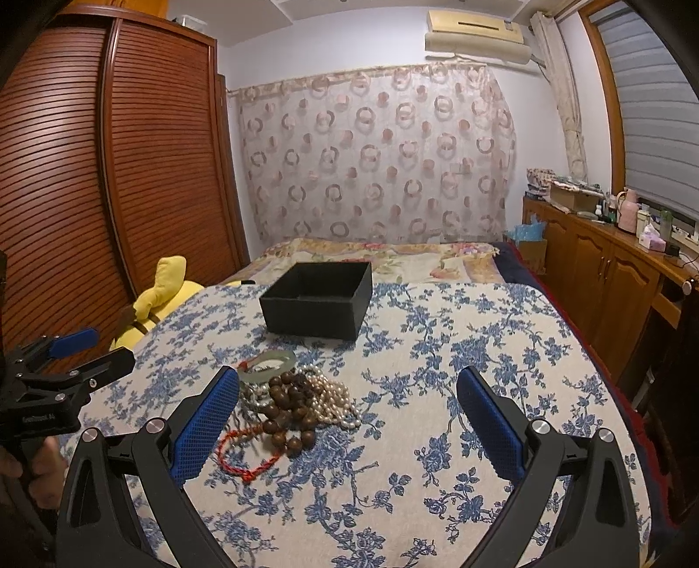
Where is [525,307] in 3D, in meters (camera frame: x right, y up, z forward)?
(0.271, -0.020, 0.348)

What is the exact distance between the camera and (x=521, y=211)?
1878 mm

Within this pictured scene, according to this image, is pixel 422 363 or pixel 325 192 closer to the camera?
pixel 422 363

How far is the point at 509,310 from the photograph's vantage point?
13.74 inches

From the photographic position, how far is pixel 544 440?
5.2 centimetres

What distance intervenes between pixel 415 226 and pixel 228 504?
7.289 ft

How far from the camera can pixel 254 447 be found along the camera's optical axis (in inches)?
8.06

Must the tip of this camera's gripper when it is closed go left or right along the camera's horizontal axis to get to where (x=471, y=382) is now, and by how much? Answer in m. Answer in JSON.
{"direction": "right", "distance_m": 0.047}

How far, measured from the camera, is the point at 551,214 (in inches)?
55.15

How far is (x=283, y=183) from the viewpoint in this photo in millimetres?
2142

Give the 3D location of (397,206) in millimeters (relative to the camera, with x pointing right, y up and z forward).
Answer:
(405, 724, 2089)

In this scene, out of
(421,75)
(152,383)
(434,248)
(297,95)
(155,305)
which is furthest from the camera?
(297,95)

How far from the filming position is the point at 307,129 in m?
1.904

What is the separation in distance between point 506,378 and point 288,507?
242mm

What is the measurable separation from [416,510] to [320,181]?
7.400 feet

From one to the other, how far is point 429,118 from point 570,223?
129.5 cm

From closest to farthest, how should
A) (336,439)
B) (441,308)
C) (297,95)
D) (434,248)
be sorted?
(336,439)
(441,308)
(434,248)
(297,95)

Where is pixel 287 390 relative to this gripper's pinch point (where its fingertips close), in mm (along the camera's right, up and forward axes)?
(-56, -51, 102)

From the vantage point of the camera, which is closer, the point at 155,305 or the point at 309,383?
the point at 309,383

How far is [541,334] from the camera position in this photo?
29.0 centimetres

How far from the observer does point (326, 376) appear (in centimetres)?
28.2

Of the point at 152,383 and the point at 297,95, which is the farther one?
the point at 297,95

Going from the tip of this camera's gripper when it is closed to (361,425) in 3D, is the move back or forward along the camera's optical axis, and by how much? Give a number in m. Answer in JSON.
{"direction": "forward", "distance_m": 0.093}

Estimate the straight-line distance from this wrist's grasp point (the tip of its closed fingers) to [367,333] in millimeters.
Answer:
220

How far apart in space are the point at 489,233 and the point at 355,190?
117.3cm

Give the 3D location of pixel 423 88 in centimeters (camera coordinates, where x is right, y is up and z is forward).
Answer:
(59.6, 162.1, 159.4)

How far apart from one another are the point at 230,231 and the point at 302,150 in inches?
42.99
